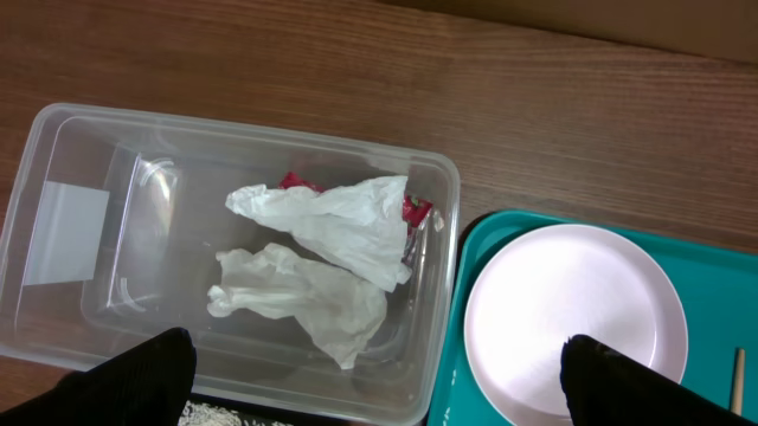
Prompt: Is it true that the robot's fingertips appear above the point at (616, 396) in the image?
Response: Yes

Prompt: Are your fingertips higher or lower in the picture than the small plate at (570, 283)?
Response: Lower

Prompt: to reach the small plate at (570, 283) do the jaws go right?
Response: Yes

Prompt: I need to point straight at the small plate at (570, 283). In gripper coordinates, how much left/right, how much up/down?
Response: Right by 171 mm, down by 135 mm

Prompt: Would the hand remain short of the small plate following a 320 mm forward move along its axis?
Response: No

